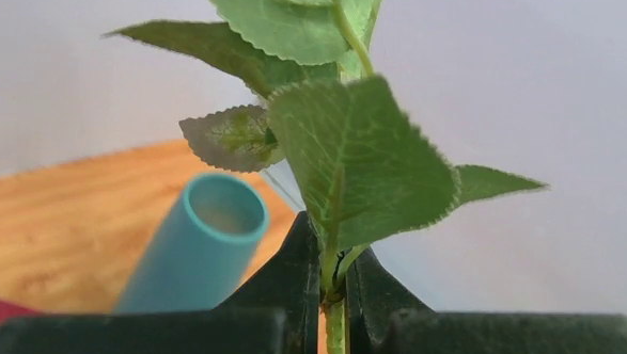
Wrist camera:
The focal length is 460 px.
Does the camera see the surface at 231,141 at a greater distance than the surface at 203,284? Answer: No
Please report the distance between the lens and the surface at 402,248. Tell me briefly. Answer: Maybe 737mm.
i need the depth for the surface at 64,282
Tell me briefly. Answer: 485mm or so.
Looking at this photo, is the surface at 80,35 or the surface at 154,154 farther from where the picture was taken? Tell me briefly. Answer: Farther: the surface at 154,154
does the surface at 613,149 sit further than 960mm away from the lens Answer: No
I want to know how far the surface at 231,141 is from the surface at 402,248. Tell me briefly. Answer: They're about 654mm apart.
